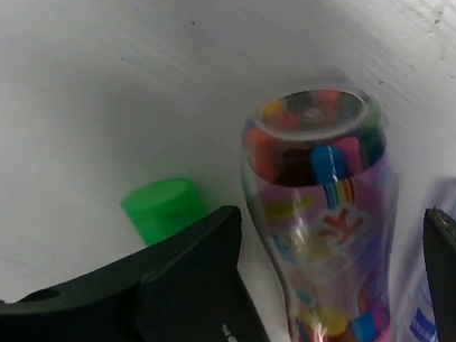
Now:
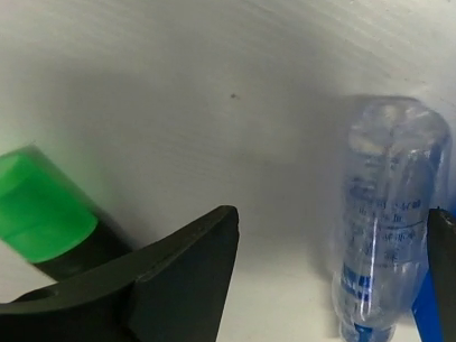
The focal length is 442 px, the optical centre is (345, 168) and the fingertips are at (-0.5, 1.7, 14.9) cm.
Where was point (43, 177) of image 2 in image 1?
[200, 202]
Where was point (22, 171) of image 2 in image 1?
[189, 195]
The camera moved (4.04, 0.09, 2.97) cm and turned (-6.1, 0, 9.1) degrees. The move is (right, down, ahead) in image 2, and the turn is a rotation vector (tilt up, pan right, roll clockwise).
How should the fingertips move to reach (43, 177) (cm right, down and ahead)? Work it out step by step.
Match in image 1: (200, 202)
Lens distortion: small
With the camera's turn undone = (200, 202) rotated by (6.1, 0, -9.1) degrees = (204, 177)
Disparity in x = 204 - 43 = 161 px
Pixels from centre = 204 - 345 = -141 px
Depth = (focal length * move right - pixels from centre * move ahead) / disparity = (442 * 4.04 - (-141) * 2.97) / 161 = (1785.68 - (-418.77)) / 161 = 2204.45 / 161 = 13.7 cm
Right of the camera = (x - centre x) * depth / focal length = (43 - 345) * 13.7 / 442 = -9.4 cm
Down from the camera = (y - centre y) * depth / focal length = (177 - 168) * 13.7 / 442 = 0.3 cm
Offset = (right, down, depth) - fingertips = (-9.4, 0.3, 13.7) - (-0.5, 1.7, 14.9) = (-8.9, -1.4, -1.2) cm
If I closed now, would that point be between the fingertips? no
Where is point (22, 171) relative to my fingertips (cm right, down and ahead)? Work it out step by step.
Match in image 1: (189, 195)
Lens distortion: small
With the camera's turn undone = (189, 195) rotated by (6.1, 0, -9.1) degrees = (192, 172)
Disparity in x = 192 - 22 = 170 px
Pixels from centre = 192 - 345 = -153 px
Depth = (focal length * move right - pixels from centre * move ahead) / disparity = (442 * 4.04 - (-153) * 2.97) / 170 = (1785.68 - (-454.41)) / 170 = 2240.09 / 170 = 13.2 cm
Right of the camera ≈ -9.8 cm
Down from the camera ≈ 0.1 cm
Offset = (right, down, depth) - fingertips = (-9.8, 0.1, 13.2) - (-0.5, 1.7, 14.9) = (-9.3, -1.6, -1.7) cm
If I closed now, would that point be between the fingertips? no
